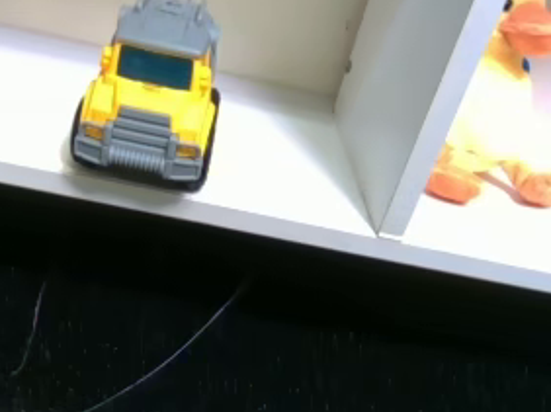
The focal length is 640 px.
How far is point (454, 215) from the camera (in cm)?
32.9
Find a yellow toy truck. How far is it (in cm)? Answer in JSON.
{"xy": [143, 123], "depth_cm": 26.1}
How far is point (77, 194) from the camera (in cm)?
29.1
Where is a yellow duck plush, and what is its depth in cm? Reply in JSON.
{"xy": [491, 131], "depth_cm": 35.3}
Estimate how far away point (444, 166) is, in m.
0.352
